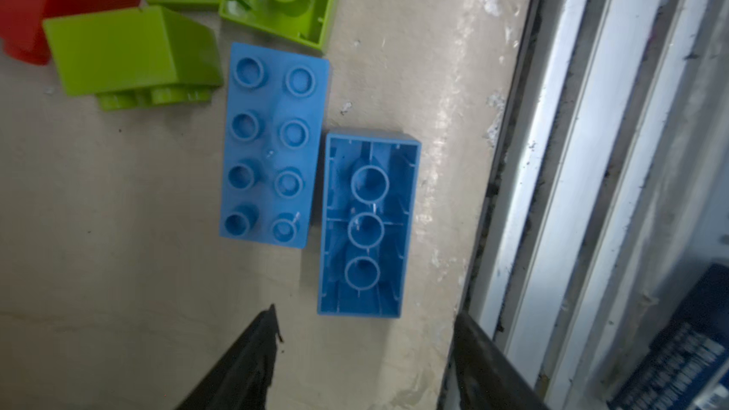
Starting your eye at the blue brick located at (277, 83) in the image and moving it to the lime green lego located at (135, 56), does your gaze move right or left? left
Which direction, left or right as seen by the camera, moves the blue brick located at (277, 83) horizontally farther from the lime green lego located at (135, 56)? right
